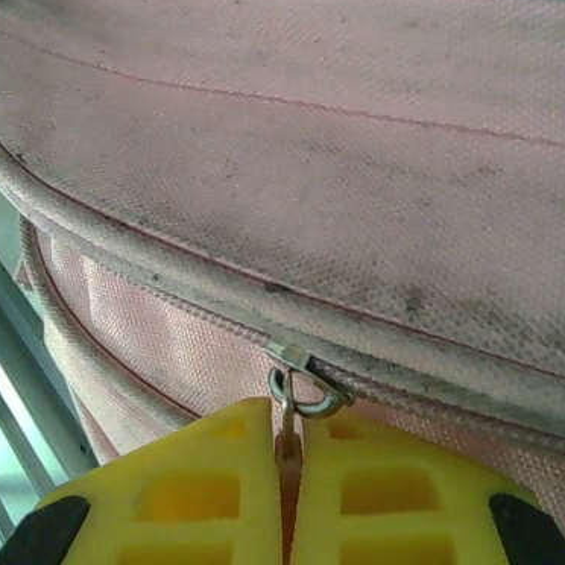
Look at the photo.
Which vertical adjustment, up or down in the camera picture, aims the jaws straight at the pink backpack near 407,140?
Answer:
Up.
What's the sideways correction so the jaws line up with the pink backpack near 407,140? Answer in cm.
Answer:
Right: 1.9 centimeters.
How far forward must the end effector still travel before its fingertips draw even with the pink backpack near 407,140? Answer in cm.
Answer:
~1.4 centimeters.
